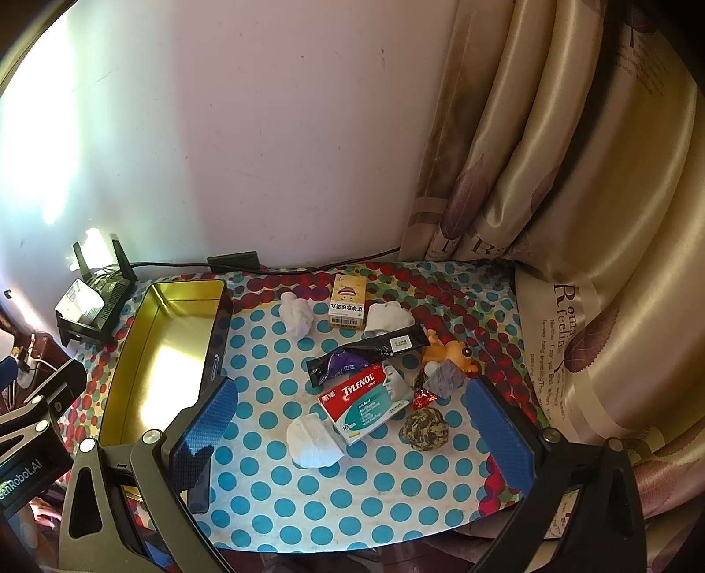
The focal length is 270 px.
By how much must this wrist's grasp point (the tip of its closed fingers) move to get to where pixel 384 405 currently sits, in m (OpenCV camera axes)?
(0.037, 0.089, 0.174)

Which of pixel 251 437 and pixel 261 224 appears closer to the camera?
pixel 251 437

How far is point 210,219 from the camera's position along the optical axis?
0.396 m

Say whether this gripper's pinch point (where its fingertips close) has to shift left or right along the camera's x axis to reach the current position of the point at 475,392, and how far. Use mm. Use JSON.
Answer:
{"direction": "right", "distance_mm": 48}

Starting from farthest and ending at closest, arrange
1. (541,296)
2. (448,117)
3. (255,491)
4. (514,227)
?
(541,296)
(514,227)
(448,117)
(255,491)

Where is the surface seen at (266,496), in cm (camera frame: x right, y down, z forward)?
(-9.6, 22.2, 23.7)

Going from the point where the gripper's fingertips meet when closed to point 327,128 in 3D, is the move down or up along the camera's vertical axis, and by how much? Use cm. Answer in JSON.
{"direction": "up", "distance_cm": 27.4}

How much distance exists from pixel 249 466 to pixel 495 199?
0.499 m

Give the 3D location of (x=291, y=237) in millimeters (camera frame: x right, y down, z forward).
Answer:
(-105, -107, 452)

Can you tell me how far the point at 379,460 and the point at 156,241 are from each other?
0.510 metres

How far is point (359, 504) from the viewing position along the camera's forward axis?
0.783 ft

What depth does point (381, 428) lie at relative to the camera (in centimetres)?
30.3

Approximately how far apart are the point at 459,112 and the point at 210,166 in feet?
1.227

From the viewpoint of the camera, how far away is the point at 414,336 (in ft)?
1.097

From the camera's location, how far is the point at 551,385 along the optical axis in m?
0.300

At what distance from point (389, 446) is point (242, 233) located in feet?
1.305

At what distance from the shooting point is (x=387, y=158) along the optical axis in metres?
0.368

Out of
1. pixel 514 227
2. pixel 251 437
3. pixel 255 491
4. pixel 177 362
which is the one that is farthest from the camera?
pixel 514 227

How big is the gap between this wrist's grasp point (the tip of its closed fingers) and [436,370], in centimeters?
18.9

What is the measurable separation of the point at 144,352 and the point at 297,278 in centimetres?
29.5

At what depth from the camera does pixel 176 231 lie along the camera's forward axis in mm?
397

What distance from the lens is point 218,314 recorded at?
34.3 centimetres

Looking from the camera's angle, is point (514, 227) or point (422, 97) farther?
point (514, 227)

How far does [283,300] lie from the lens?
0.385 m

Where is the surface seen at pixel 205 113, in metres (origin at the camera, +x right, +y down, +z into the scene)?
(-0.201, -0.256, 0.268)

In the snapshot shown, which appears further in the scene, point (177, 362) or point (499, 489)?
point (177, 362)

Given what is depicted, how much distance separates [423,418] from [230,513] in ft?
0.818
